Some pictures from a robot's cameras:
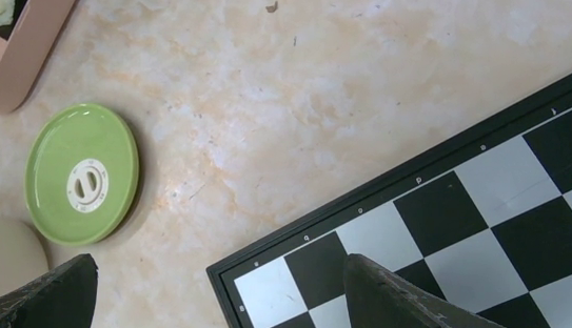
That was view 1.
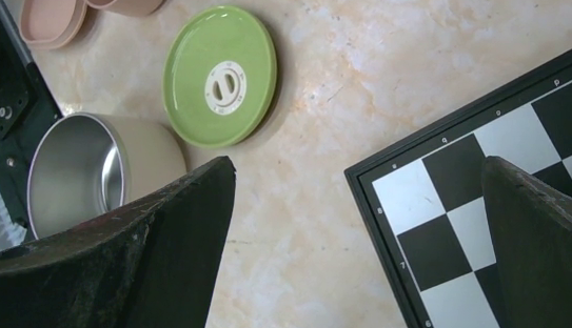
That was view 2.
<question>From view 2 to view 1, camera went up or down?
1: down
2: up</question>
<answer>2: up</answer>
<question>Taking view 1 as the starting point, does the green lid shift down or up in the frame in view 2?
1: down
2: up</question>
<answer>2: up</answer>
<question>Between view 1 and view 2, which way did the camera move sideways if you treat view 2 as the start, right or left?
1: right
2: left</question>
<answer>1: right</answer>
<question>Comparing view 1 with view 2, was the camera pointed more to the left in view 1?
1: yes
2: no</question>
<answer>2: no</answer>
